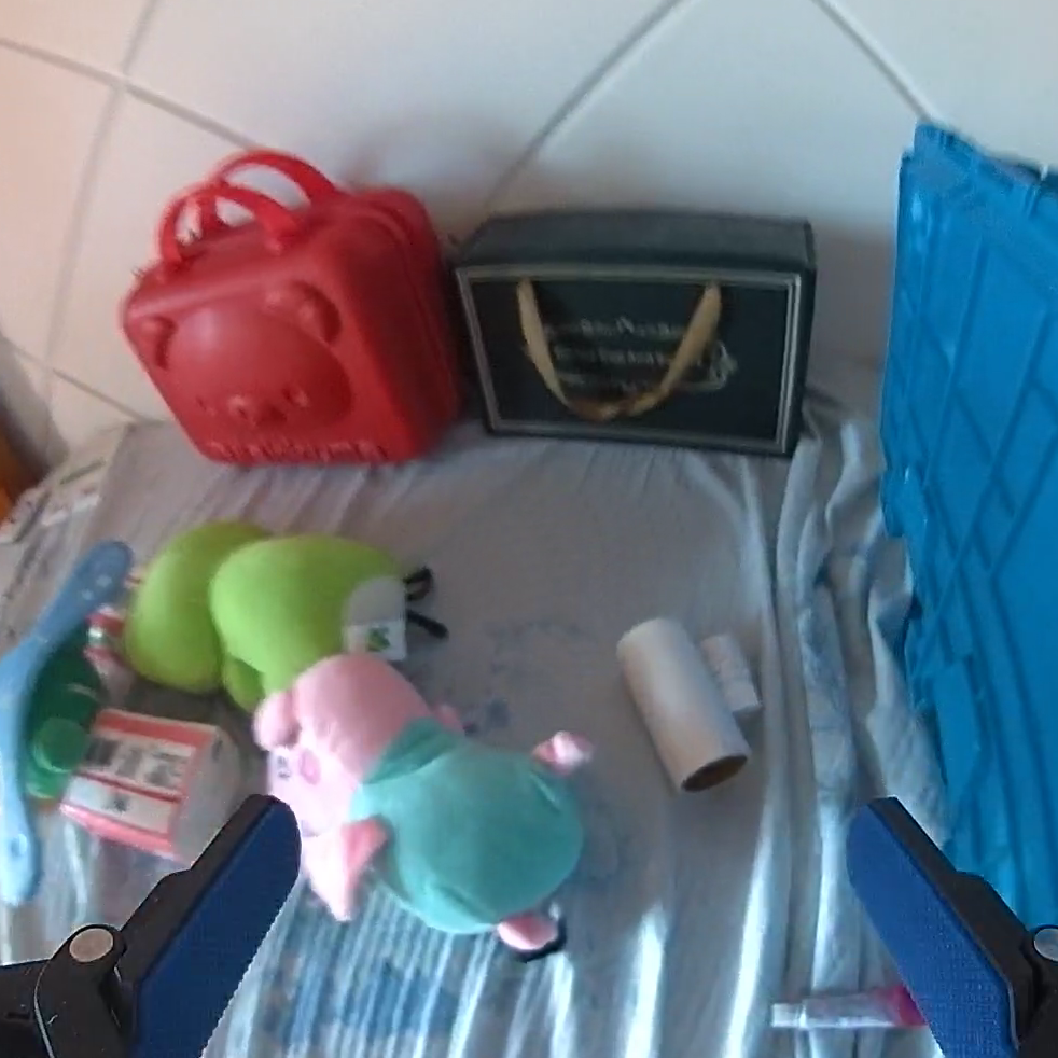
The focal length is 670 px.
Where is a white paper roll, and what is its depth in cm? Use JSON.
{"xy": [685, 702], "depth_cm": 36.2}
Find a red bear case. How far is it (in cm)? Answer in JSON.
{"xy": [287, 336], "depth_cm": 44.5}
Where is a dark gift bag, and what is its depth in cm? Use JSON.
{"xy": [642, 336], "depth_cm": 47.4}
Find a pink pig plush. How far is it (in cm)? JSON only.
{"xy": [437, 799], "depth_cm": 29.4}
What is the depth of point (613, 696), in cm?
41.4
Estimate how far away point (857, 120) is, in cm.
43.4
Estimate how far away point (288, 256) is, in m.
0.402
